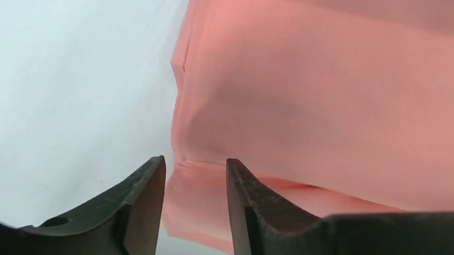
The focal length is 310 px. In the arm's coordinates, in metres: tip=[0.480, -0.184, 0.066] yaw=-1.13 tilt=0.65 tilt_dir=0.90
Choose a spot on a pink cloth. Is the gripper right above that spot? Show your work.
Pink cloth: at (315, 56)
Where the gripper would land: (215, 140)
Error right in the image ≈ 0.051 m
Error up in the image ≈ 0.049 m
Image right, in the arm's axes = (cos(yaw), sin(yaw)) = (cos(-1.13), sin(-1.13)) = (0.427, -0.904)
Image up, in the arm's axes = (-sin(yaw), cos(yaw)) = (0.904, 0.427)
Move = error right × image right + error up × image up = 0.051 × (0.427, -0.904) + 0.049 × (0.904, 0.427) = (0.066, -0.025) m
Target = tip + move = (0.480, -0.184) + (0.066, -0.025) = (0.546, -0.209) m
Distance to move = √(0.066² + (-0.025)²) = 0.071 m
Lined up (within 0.02 m)? 0.071 ≥ 0.02, so no
